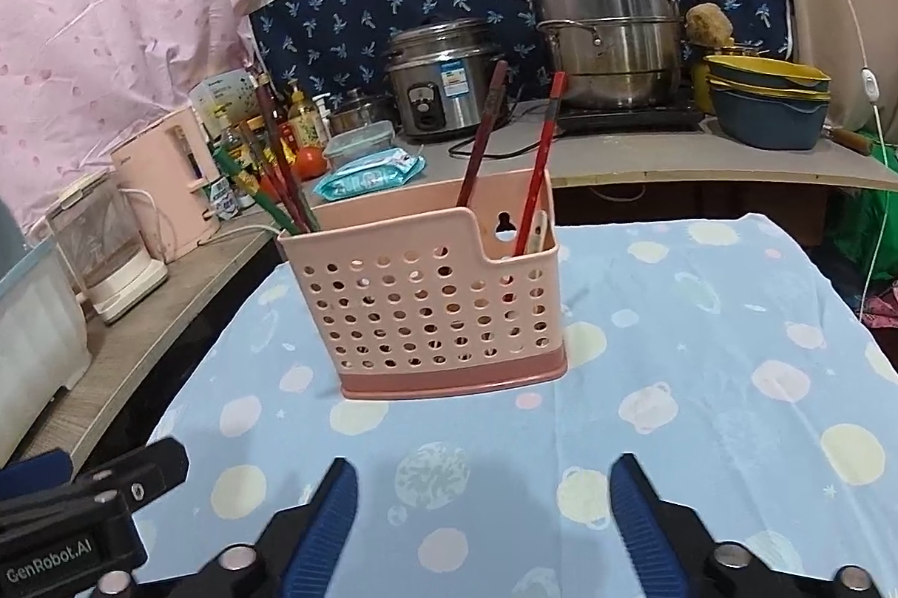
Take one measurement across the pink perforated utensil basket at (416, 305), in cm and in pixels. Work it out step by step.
Real span: about 16.2 cm
Edges: (408, 185), (442, 396)
Span in the image = sqrt((442 - 408)^2 + (396 - 185)^2) = 214 px
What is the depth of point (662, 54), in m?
0.66
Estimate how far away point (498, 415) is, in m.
0.33
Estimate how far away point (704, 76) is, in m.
0.76
